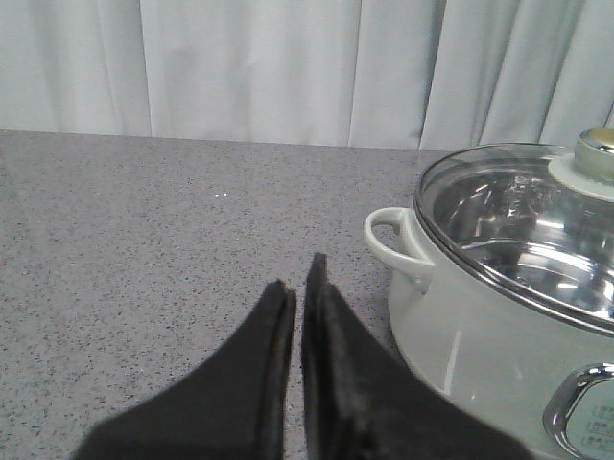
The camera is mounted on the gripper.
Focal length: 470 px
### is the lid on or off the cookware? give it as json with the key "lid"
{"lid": "on"}

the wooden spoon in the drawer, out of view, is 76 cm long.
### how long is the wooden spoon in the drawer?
the wooden spoon in the drawer is 76 cm long.

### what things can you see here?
there's a pale pot with a glass lid on a speckled grey surface, a white curtain-like backdrop, and dark blurry gripper fingers in front.

### Need depth of the pot at <480, 335> from the camera. Answer in a sentence.
In camera coordinates, the pot at <480, 335> has a depth of 28.0 centimeters.

### Checking: how far is the spot at pixel <416, 388> from my camera right now? Answer in a sentence.
In this image, the depth of the spot at pixel <416, 388> is roughly 7.4 centimeters.

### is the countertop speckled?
yes, it's speckled

### What's the z-distance of the spot at pixel <182, 259> from the camera? Answer in a sentence.
The estimated depth of the spot at pixel <182, 259> from the camera is 49.4 centimeters.

